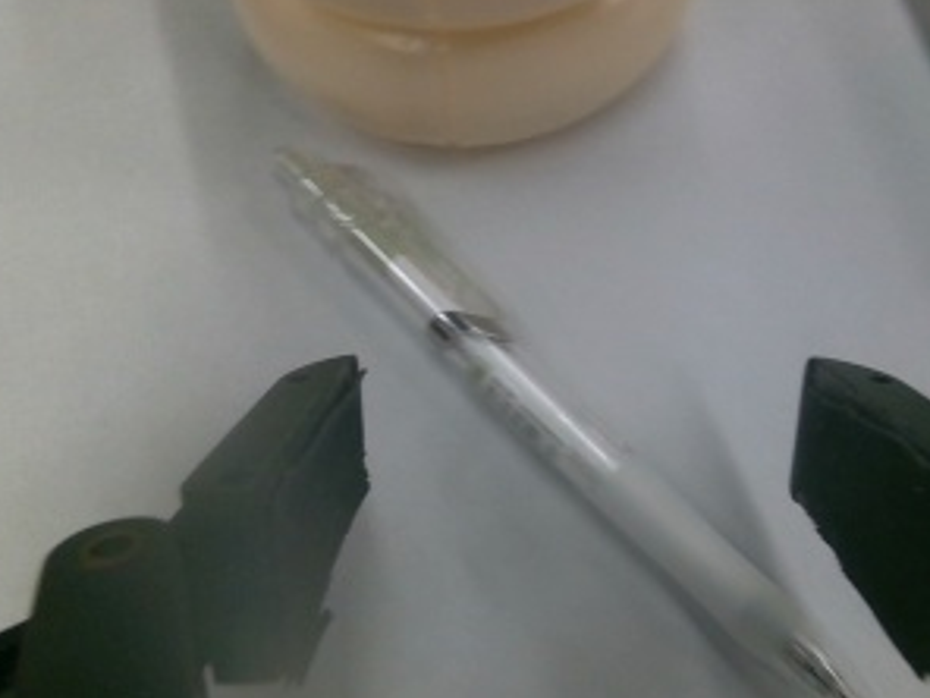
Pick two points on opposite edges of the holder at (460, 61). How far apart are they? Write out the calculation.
Actual size ≈ 8.2 cm
Opposite edges: (268, 64), (651, 64)
Size in the image = 651 - 268 = 383 px
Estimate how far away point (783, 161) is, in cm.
15.0
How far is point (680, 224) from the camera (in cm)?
14.5
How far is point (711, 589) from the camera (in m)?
0.120
